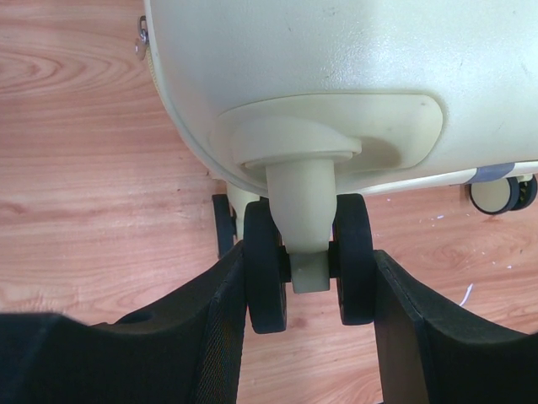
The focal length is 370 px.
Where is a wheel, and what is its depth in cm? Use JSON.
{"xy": [264, 261], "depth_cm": 12.5}
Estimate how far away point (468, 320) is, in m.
0.078
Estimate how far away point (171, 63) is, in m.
0.104
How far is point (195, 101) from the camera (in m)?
0.107
